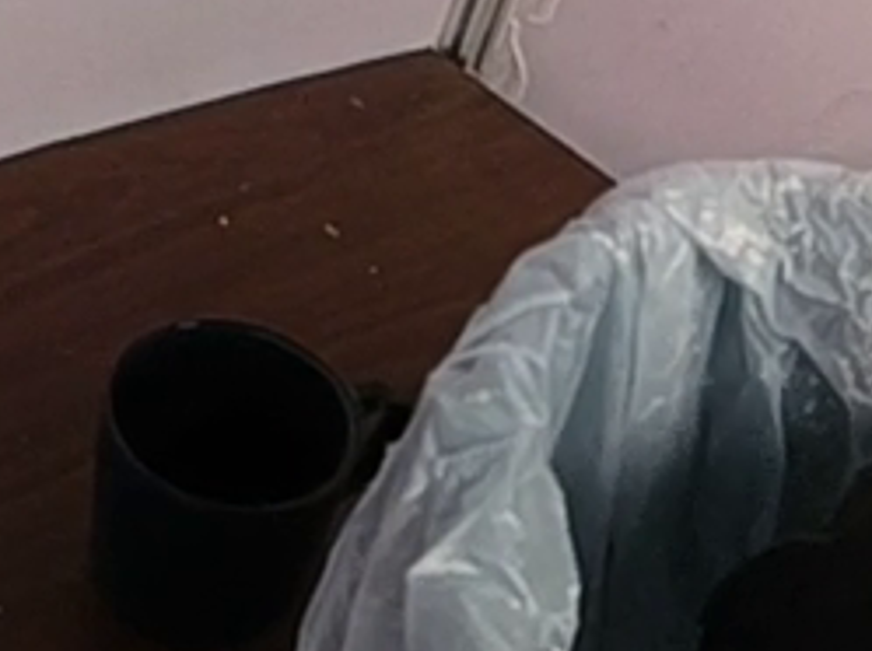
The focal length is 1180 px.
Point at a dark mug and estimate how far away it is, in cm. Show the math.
Pixel: (232, 439)
Endpoints: (130, 621), (290, 341)
Apparent size = sqrt((290 - 130)^2 + (621 - 341)^2) = 322 px
True size ≈ 11.7 cm
Distance from the camera = focal length * true size / apparent size = 1180 * 11.7 / 322 = 42.9 cm
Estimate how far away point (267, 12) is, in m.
0.685
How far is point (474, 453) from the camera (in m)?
0.142
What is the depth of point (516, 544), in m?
0.131
